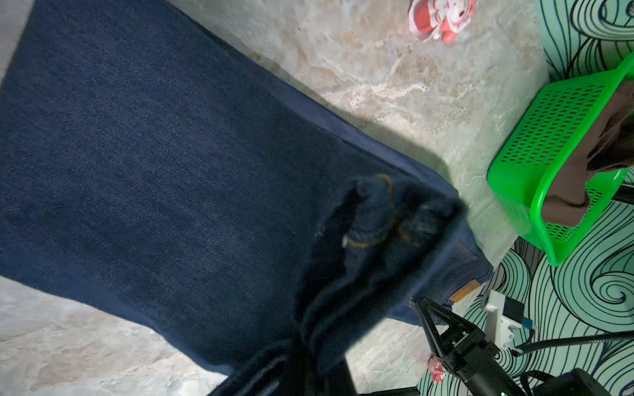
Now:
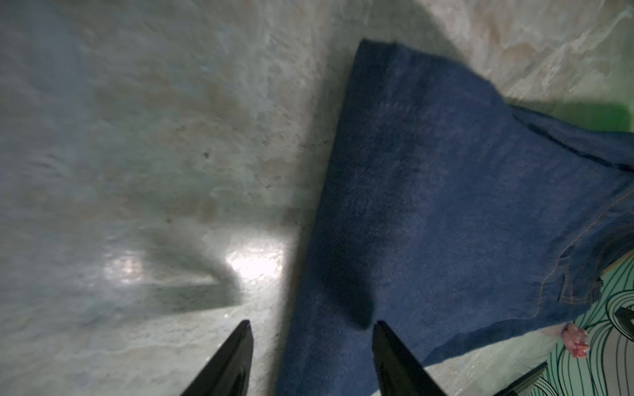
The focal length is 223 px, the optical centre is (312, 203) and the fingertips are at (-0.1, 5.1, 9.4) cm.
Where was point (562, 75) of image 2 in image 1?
[368, 105]
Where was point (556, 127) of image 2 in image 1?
[356, 135]
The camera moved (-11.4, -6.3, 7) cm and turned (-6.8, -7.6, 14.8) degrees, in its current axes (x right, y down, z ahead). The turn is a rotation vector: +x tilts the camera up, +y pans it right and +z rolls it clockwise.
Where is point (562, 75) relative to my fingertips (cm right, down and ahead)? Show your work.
Match in image 1: (368, 105)
Lens distortion: small
Corrected for the turn = (368, 105) rotated by (6.8, 7.6, -14.8) degrees = (371, 51)
Disparity in x = 371 - 562 = -191 px
Pixels from centre = 371 - 312 = 59 px
Depth = (focal length × move right - pixels from centre × move ahead) / disparity = (223 × (-11.4) - 59 × 7) / (-191) = (-2542.2 - 413) / (-191) = -2955.2 / (-191) = 15.5 cm
Right of the camera ≈ 17.5 cm
Down from the camera ≈ -8.4 cm
From the fingertips = (right, down, depth) - fingertips = (17.5, -8.4, 15.5) - (-0.1, 5.1, 9.4) = (17.6, -13.5, 6.1) cm
Would closing now pinch that exact spot? no
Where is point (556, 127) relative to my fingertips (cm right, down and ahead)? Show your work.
Match in image 1: (356, 135)
Lens distortion: small
Corrected for the turn = (356, 135) rotated by (6.8, 7.6, -14.8) degrees = (366, 88)
Disparity in x = 366 - 556 = -190 px
Pixels from centre = 366 - 312 = 54 px
Depth = (focal length × move right - pixels from centre × move ahead) / disparity = (223 × (-11.4) - 54 × 7) / (-190) = (-2542.2 - 378) / (-190) = -2920.2 / (-190) = 15.4 cm
Right of the camera ≈ 16.9 cm
Down from the camera ≈ -5.0 cm
From the fingertips = (right, down, depth) - fingertips = (16.9, -5.0, 15.4) - (-0.1, 5.1, 9.4) = (17.0, -10.1, 6.0) cm
Would closing now pinch that exact spot? no
